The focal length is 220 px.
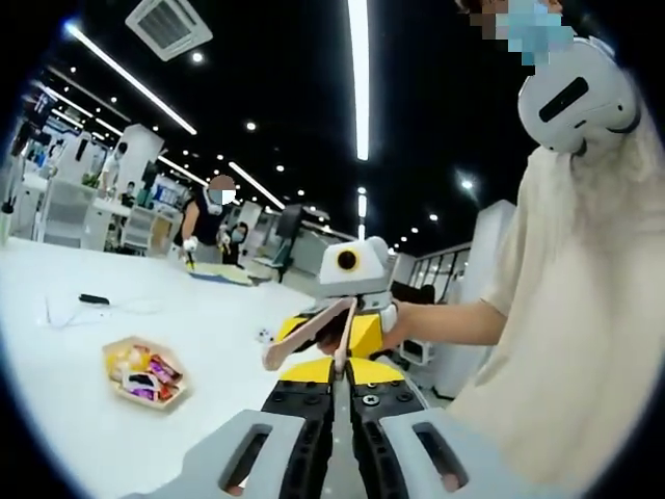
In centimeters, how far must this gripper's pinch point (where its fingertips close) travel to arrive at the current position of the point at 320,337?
7.4

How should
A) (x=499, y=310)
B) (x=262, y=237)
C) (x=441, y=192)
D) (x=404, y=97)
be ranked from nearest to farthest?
(x=499, y=310), (x=404, y=97), (x=441, y=192), (x=262, y=237)

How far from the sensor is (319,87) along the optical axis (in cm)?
210.2

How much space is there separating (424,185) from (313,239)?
3221 millimetres

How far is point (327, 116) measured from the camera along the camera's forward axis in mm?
2610

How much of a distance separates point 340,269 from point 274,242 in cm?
562.6

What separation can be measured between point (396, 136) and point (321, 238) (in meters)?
3.597

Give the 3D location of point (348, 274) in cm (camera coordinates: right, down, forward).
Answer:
(1.4, 2.3, 25.2)

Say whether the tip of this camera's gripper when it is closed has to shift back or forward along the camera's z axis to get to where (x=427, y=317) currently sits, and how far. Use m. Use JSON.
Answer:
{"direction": "forward", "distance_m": 0.182}

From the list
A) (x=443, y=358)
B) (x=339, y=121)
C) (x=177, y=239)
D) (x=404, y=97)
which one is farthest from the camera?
(x=339, y=121)

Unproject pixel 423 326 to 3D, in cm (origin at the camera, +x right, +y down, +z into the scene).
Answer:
(13.1, 10.9, 30.2)

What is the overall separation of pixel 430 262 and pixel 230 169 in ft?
19.049

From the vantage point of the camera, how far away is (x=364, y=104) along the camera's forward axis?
5.590 ft

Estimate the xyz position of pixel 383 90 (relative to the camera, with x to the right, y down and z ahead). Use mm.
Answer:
(501, -1723, 1816)

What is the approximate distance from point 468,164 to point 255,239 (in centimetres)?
504.6

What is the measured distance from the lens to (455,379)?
6.724ft

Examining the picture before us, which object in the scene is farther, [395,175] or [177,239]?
[395,175]

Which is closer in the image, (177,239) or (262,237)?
(177,239)

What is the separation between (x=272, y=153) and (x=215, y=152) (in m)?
1.667

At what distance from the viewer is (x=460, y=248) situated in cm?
443.4

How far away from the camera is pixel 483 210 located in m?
2.622

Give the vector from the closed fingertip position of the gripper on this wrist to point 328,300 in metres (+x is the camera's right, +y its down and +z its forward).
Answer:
(-0.006, 0.003, 0.125)

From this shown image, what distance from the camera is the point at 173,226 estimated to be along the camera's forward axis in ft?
11.184

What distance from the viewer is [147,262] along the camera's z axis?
87.2cm

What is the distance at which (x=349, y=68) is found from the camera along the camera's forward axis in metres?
1.676

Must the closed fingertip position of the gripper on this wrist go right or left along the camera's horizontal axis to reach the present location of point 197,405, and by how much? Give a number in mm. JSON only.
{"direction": "left", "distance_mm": 268}

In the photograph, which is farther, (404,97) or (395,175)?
(395,175)
